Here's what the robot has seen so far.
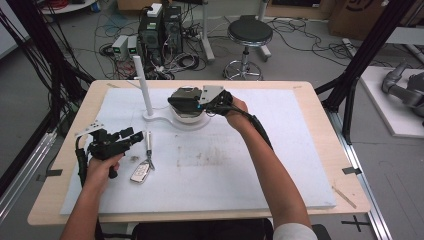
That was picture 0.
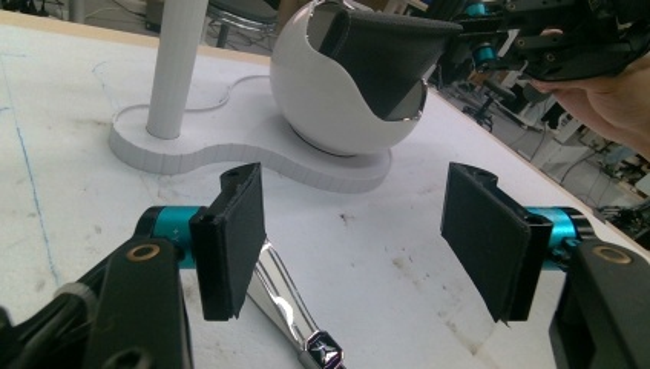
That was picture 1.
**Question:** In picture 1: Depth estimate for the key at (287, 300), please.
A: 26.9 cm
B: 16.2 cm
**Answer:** B

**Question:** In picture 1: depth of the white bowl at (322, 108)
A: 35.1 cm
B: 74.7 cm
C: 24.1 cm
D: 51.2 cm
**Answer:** C

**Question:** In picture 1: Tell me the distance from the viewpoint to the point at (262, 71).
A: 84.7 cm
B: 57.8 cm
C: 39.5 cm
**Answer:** C

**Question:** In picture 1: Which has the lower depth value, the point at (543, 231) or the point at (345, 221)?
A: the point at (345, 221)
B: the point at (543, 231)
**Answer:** B

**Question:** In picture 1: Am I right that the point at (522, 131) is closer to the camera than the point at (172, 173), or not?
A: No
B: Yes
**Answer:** A

